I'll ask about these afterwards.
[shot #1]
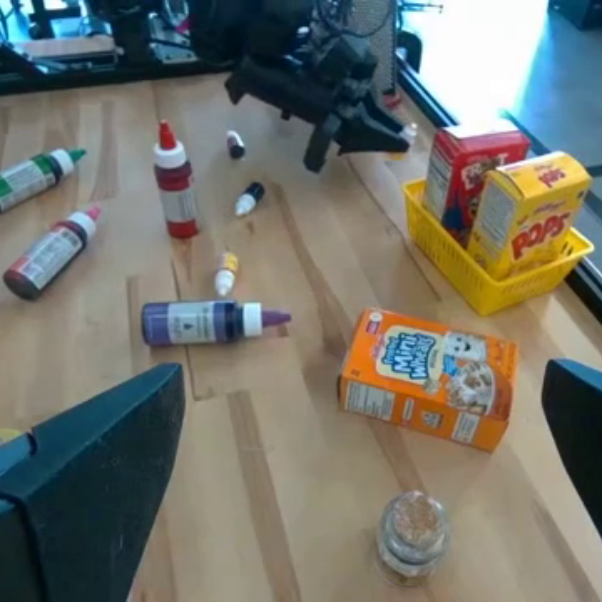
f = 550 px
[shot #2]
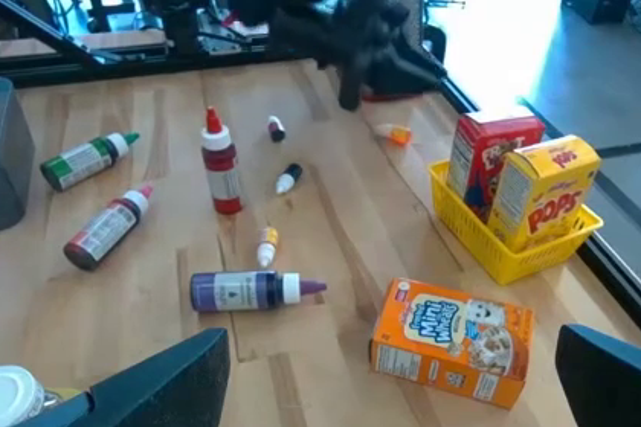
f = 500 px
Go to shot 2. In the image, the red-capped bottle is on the left.
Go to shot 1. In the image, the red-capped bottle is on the left.
